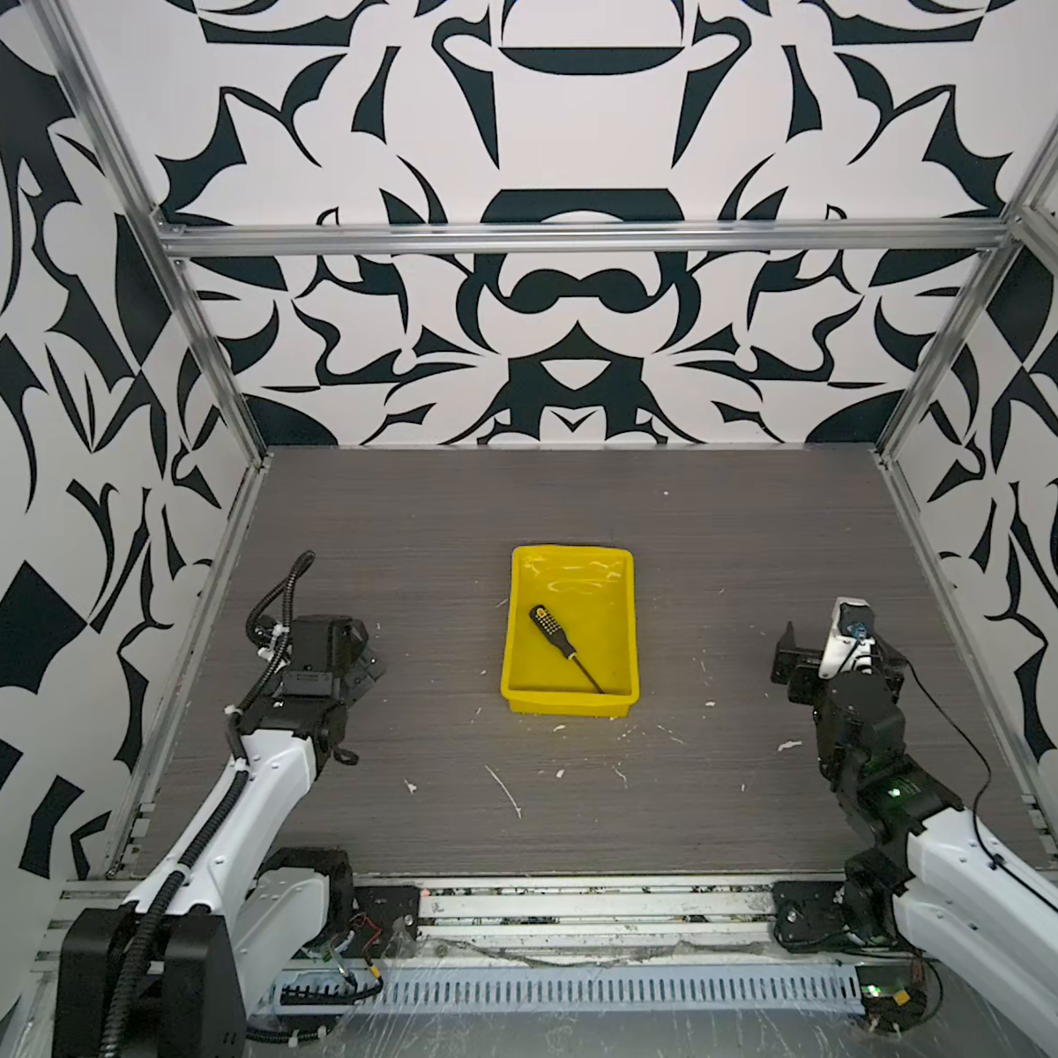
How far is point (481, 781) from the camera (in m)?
0.860
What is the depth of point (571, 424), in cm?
125.0
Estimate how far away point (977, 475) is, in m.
1.030
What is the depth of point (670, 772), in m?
0.869
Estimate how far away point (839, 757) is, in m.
0.662
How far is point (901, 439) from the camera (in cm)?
123.5
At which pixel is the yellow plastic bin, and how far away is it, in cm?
(570, 648), 95.9 cm
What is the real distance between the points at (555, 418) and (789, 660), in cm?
63.5
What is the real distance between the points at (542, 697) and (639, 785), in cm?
16.6
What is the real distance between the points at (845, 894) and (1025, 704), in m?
0.460
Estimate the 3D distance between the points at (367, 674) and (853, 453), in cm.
95.8
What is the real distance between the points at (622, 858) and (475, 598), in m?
0.421
